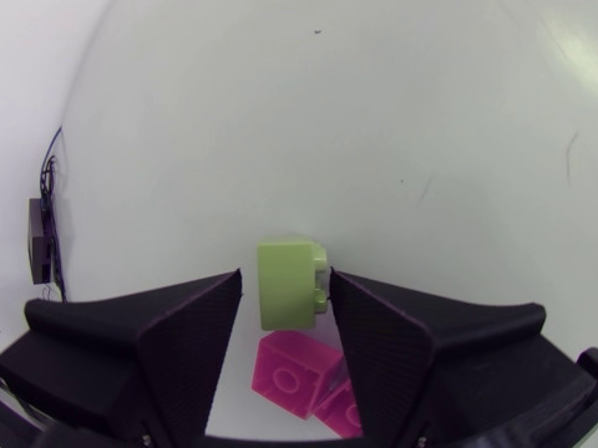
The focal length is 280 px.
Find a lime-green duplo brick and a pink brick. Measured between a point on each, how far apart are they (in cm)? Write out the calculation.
Lime-green duplo brick: pixel (292, 259), depth ≈ 9.0 cm
Pink brick: pixel (298, 365), depth ≈ 10.2 cm
Offset across the image ≈ 4.8 cm
Depth offset = 10.2 - 9.0 = 1.2 cm
Distance = √(offset across the image² + depth offset²) = √(4.8² + 1.2²) = 4.9 cm
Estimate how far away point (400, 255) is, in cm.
10.0
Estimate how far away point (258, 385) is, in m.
0.111
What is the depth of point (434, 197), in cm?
9.3
